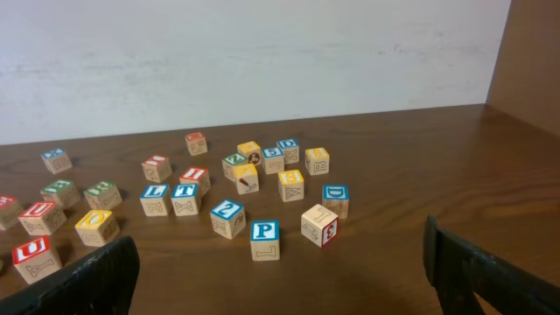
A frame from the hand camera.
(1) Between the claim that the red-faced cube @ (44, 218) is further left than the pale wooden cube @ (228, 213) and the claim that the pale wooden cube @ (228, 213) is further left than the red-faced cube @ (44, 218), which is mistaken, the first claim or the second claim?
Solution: the second claim
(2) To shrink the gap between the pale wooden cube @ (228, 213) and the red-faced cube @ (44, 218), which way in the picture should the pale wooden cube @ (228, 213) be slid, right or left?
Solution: left
